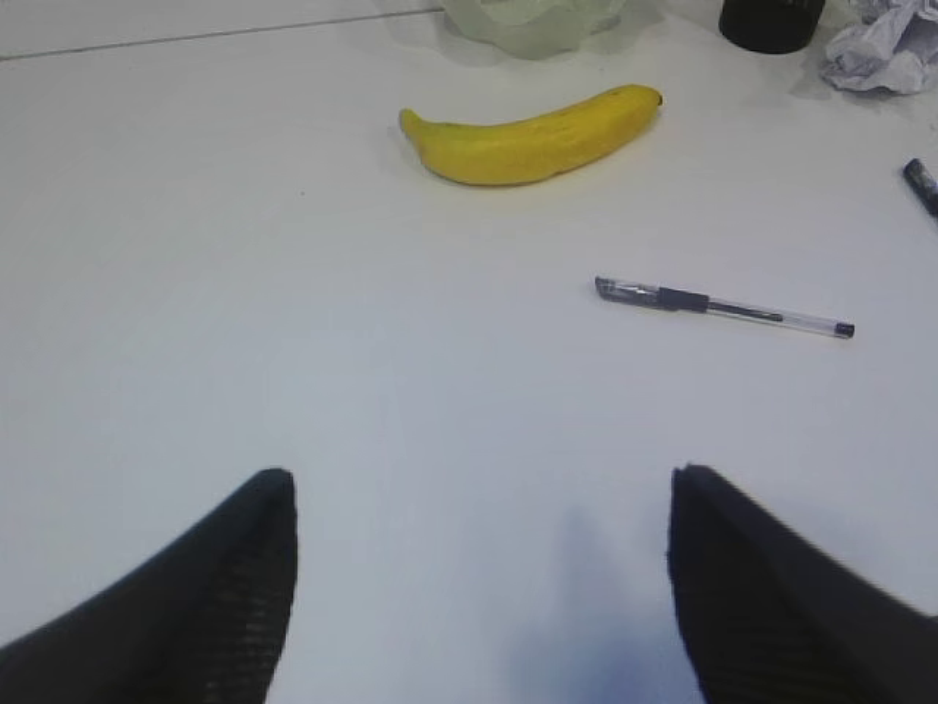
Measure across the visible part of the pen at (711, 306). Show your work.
Actual size ≈ 15.0 cm
Endpoints: (595, 287), (854, 330)
Size in pixels = sqrt((854 - 595)^2 + (330 - 287)^2) = 263 px
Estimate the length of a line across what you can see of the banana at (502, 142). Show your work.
Actual size ≈ 16.7 cm
Endpoints: (418, 151), (645, 127)
Size in pixels = sqrt((645 - 418)^2 + (151 - 127)^2) = 228 px
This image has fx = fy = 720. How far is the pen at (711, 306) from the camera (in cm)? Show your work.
Distance from the camera = focal length * actual size / size in pixels = 720 * 15.0 / 263 = 41.1 cm
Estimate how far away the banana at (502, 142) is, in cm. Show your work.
Distance from the camera = focal length * actual size / size in pixels = 720 * 16.7 / 228 = 52.7 cm
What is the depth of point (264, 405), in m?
0.40
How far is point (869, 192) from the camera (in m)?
0.50
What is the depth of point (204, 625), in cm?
8.4
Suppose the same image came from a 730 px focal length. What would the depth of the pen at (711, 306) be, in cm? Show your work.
Distance from the camera = focal length * actual size / size in pixels = 730 * 15.0 / 263 = 41.6 cm
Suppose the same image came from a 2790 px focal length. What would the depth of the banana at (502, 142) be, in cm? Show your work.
Distance from the camera = focal length * actual size / size in pixels = 2790 * 16.7 / 228 = 204.4 cm
